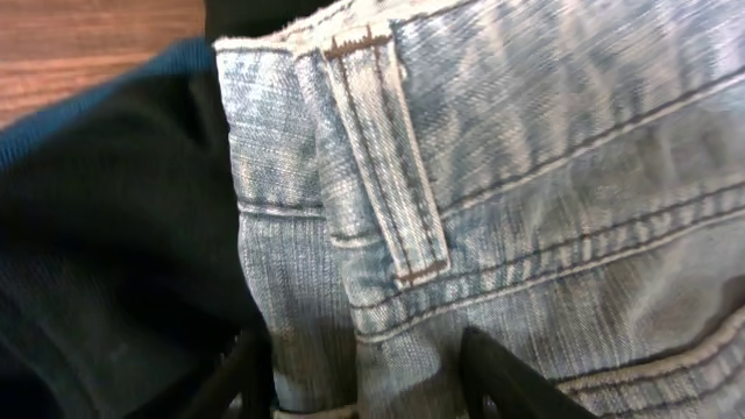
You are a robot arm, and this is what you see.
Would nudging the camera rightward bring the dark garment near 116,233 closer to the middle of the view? no
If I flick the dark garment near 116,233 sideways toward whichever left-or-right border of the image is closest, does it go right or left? left
